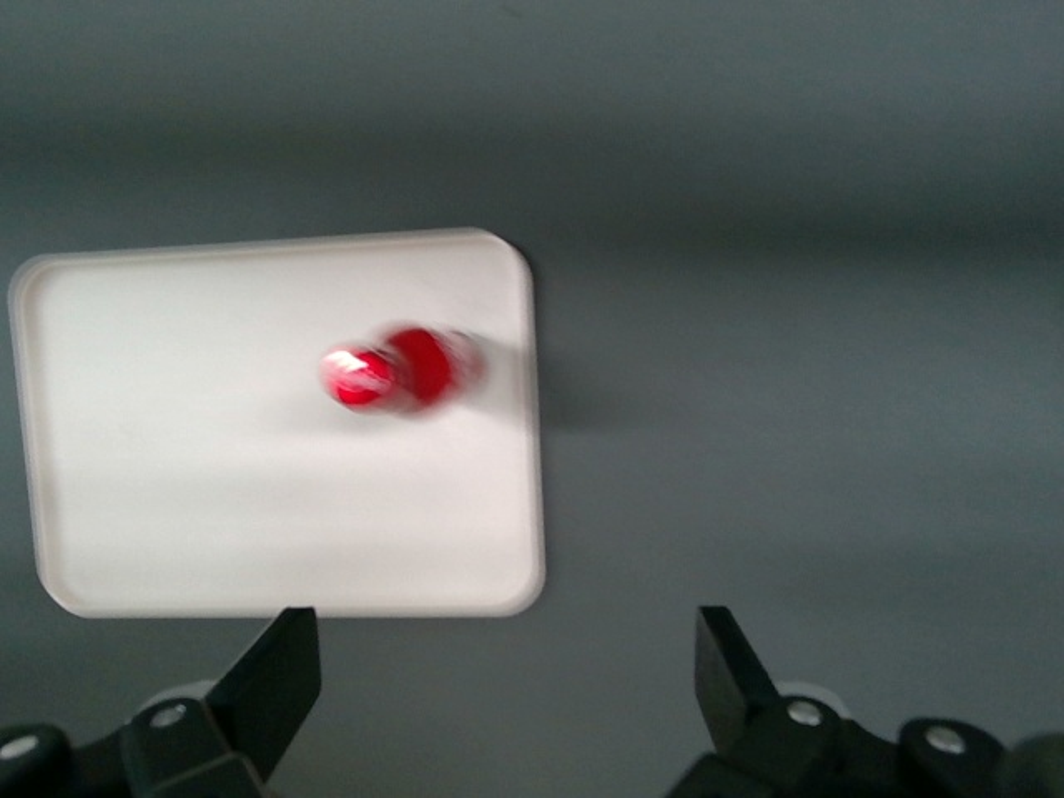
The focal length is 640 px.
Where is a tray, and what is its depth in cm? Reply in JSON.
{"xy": [200, 497], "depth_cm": 46.3}
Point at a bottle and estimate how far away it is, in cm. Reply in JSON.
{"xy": [404, 371], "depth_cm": 29.2}
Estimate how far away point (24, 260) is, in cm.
45.5
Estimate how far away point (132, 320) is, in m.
0.454
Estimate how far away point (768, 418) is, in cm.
43.7
